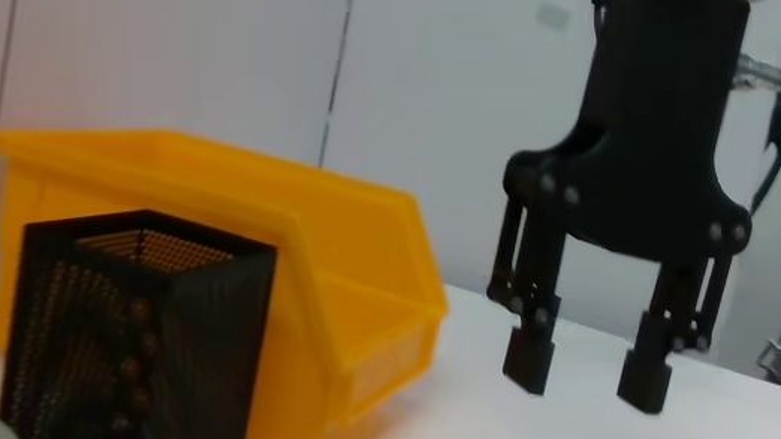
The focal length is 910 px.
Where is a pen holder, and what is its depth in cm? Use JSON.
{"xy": [121, 358], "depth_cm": 33.0}
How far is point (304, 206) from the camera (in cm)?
55.2
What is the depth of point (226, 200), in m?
0.419
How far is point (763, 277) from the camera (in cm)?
243.2
